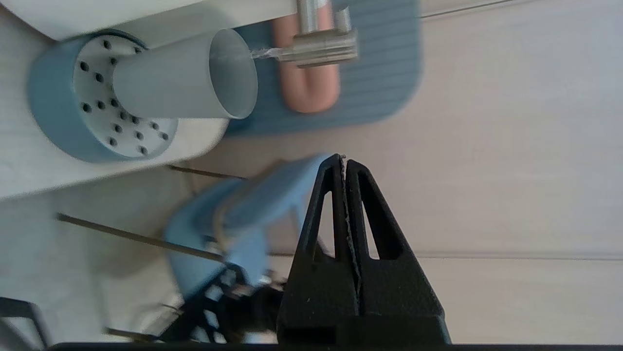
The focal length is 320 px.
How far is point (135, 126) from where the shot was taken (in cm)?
35.4

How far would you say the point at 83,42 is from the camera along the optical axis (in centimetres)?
29.6

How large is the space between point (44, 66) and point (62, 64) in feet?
0.065

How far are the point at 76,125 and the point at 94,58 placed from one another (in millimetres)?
69

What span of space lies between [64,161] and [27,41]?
0.114 metres

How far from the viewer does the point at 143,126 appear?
1.195ft

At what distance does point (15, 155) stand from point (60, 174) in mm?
39

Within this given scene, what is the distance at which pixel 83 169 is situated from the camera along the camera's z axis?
0.338 metres

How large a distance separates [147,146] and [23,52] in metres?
0.131

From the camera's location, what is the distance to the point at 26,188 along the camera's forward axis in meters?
0.287

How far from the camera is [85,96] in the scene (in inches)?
11.61

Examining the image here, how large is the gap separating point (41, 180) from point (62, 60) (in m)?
0.113

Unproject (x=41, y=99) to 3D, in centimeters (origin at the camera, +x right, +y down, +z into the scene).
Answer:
(-24.6, -7.5, 28.9)

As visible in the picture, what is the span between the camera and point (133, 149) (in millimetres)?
347

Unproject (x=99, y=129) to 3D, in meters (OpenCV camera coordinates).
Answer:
(-0.206, -0.050, 0.307)

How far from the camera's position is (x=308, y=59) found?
28.5 centimetres

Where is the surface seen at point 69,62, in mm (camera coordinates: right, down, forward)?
(-219, -108, 287)

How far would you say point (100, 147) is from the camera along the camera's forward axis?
0.315m
